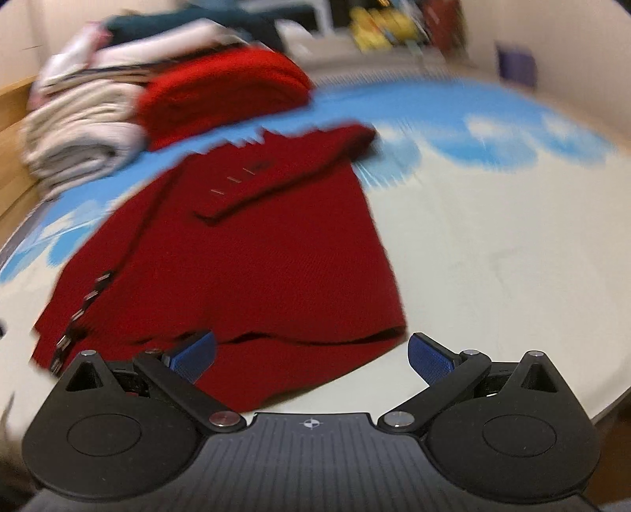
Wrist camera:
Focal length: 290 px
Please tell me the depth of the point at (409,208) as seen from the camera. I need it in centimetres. Approximately 36.1 centimetres.
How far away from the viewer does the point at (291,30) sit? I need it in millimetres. About 1054 millimetres.
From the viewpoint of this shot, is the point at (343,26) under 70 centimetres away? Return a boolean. false
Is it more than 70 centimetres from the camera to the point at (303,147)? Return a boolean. false
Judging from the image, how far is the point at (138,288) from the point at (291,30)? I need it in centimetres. That's roughly 135.3 centimetres.
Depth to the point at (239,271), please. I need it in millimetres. Approximately 307 millimetres.
